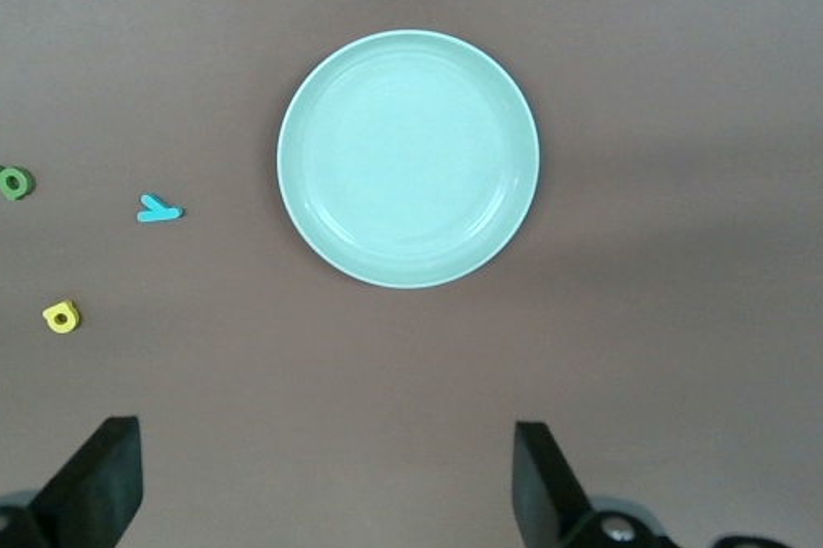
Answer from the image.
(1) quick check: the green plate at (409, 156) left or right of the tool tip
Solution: It's right for the green plate at (409, 156).
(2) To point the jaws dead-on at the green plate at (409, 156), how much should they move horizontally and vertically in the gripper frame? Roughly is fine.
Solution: It's 4 centimetres to the right and 6 centimetres up in the gripper's frame.
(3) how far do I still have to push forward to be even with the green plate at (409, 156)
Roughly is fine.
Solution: Roughly 35 centimetres ahead of the tips.
